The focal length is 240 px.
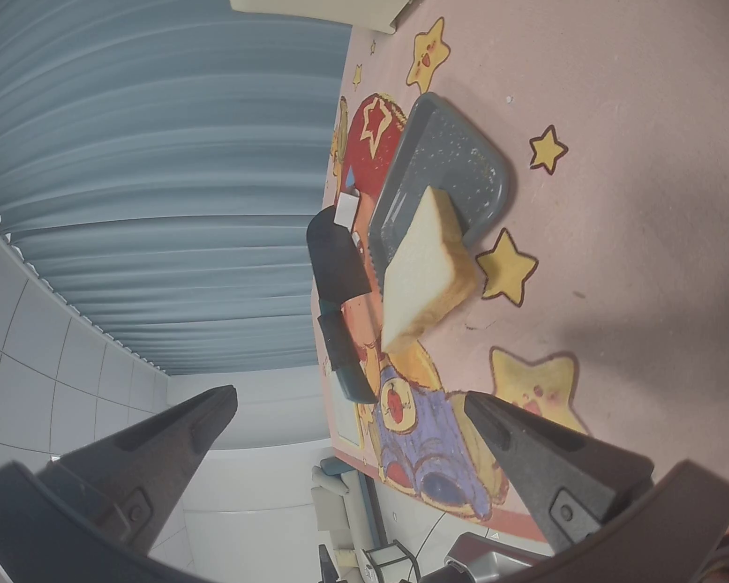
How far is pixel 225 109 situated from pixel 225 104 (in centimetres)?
1.9

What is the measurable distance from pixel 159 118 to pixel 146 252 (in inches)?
32.81

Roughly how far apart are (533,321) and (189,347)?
311.0cm

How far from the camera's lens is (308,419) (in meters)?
3.52

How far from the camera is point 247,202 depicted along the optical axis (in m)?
1.03

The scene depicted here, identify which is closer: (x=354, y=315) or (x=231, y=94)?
(x=354, y=315)

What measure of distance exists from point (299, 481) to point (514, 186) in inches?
167.14

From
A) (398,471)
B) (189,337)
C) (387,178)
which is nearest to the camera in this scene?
(387,178)

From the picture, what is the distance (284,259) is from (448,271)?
1.50 meters

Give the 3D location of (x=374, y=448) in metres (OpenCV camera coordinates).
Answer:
(0.016, 0.234, 0.329)

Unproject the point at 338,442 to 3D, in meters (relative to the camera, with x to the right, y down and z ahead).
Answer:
(-0.069, 0.429, 0.630)

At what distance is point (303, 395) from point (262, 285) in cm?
260.0

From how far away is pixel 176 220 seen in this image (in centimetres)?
99.0

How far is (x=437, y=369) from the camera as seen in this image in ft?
0.57

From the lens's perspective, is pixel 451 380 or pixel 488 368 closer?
pixel 488 368

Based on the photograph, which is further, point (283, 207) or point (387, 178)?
point (283, 207)

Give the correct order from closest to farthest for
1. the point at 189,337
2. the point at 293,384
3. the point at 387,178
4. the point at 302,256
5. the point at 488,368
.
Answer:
1. the point at 488,368
2. the point at 387,178
3. the point at 302,256
4. the point at 189,337
5. the point at 293,384

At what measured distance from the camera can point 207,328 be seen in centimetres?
206.3

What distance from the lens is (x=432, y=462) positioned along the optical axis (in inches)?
7.15

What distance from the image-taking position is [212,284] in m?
1.52

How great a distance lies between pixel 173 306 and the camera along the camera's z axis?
5.341 feet

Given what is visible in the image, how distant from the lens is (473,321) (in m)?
0.14

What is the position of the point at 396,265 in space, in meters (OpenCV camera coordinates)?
(0.025, -0.020, 0.186)
